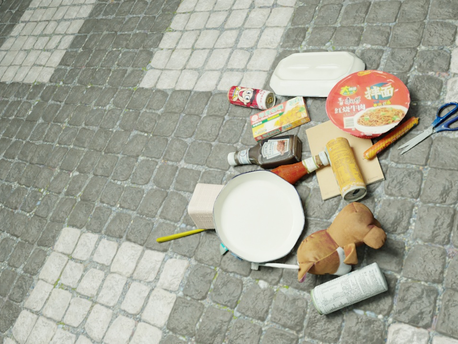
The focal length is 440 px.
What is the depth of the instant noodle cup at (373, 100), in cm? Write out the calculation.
Edge pixels: (325, 104), (410, 104)
Actual size across the view ≈ 20.0 cm
Size in pixels = 410 - 325 = 85 px
Distance from the camera = focal length * actual size / size in pixels = 440 * 20.0 / 85 = 103.5 cm
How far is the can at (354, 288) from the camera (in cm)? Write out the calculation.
Edge pixels: (312, 303), (383, 274)
Actual size across the view ≈ 15.3 cm
Size in pixels = sqrt((383 - 312)^2 + (303 - 274)^2) = 77 px
Distance from the camera = focal length * actual size / size in pixels = 440 * 15.3 / 77 = 87.4 cm
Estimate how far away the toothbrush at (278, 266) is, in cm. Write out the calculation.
Edge pixels: (250, 266), (299, 267)
Actual size across the view ≈ 10.4 cm
Size in pixels = sqrt((299 - 250)^2 + (267 - 266)^2) = 49 px
Distance from the camera = focal length * actual size / size in pixels = 440 * 10.4 / 49 = 93.4 cm
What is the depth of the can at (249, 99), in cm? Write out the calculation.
Edge pixels: (227, 94), (275, 101)
Actual size across the view ≈ 13.5 cm
Size in pixels = sqrt((275 - 227)^2 + (101 - 94)^2) = 49 px
Distance from the camera = focal length * actual size / size in pixels = 440 * 13.5 / 49 = 121.2 cm
